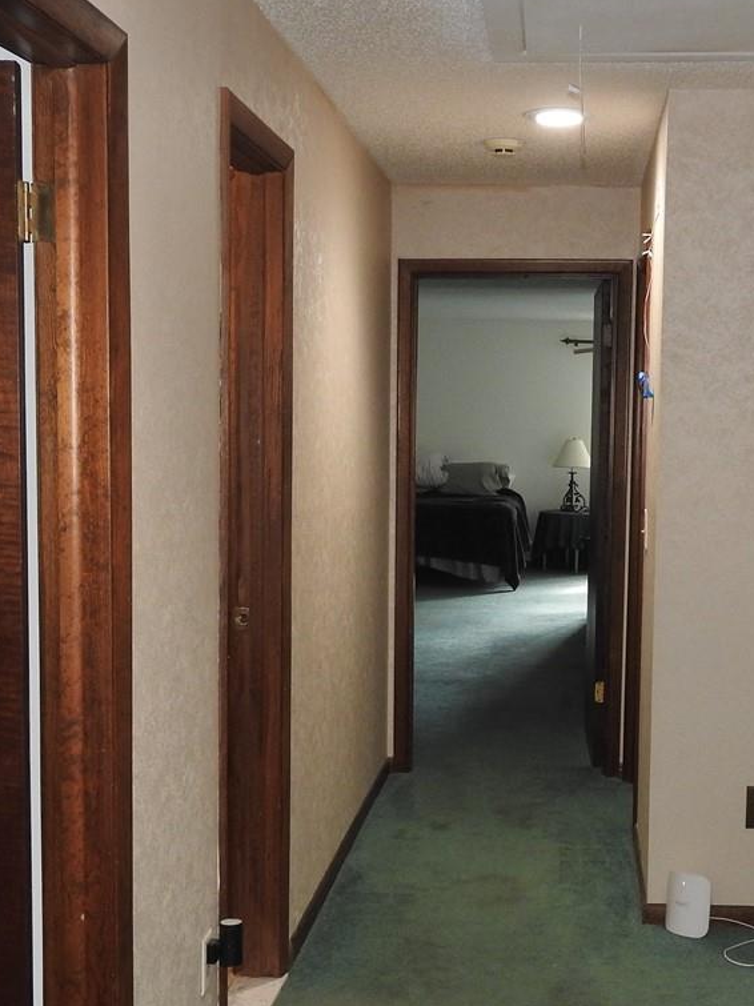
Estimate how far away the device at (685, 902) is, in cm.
426.8
